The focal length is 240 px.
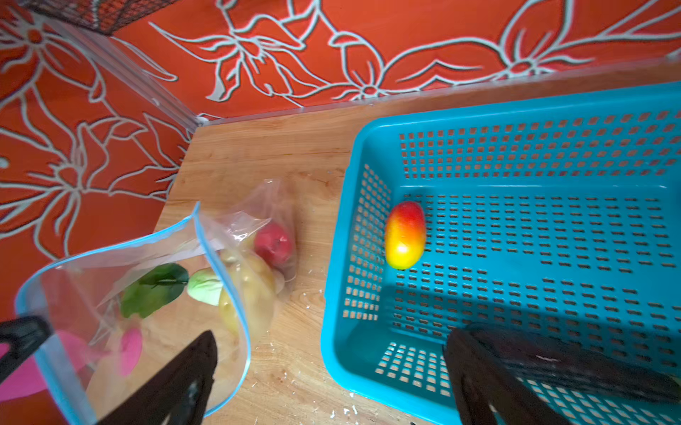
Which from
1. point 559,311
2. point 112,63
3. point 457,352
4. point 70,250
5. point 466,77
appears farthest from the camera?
point 112,63

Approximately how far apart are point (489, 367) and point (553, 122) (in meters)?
0.261

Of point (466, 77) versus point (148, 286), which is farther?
point (466, 77)

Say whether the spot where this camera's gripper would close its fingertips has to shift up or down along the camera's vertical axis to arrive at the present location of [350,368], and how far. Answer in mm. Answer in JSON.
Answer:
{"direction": "down", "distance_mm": 84}

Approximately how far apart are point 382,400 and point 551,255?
23.6 centimetres

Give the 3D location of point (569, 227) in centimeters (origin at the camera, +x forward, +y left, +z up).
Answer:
(26.5, -26.4, -2.4)

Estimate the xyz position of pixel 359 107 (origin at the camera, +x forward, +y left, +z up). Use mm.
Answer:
(449, -51, 171)

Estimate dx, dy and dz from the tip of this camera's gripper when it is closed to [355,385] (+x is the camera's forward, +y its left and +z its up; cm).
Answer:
(10.4, -2.1, -9.0)

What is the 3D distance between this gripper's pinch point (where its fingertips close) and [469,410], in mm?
52

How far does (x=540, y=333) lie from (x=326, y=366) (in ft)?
0.722

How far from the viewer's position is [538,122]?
235 millimetres

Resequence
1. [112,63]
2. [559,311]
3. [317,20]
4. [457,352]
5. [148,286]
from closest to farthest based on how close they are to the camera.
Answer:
[457,352]
[559,311]
[148,286]
[317,20]
[112,63]

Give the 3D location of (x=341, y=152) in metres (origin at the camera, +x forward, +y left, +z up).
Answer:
(0.429, -0.016, 0.088)

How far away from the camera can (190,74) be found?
525mm

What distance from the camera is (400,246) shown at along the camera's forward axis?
28.5 centimetres

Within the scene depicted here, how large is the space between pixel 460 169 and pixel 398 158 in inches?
3.10

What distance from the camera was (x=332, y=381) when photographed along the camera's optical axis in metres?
0.304

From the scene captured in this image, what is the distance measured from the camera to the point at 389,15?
0.335 meters

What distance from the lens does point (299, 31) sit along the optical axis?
1.262ft

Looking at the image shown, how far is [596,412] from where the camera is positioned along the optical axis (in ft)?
0.614

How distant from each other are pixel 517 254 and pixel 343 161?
10.70 inches

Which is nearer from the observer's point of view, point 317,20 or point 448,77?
point 317,20

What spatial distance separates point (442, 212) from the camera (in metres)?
0.323

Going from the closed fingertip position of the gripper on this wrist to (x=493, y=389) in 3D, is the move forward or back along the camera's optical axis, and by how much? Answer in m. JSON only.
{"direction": "back", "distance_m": 0.026}

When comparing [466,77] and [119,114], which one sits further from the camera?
[119,114]

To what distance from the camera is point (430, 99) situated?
399mm

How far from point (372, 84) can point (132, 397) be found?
47.7 centimetres
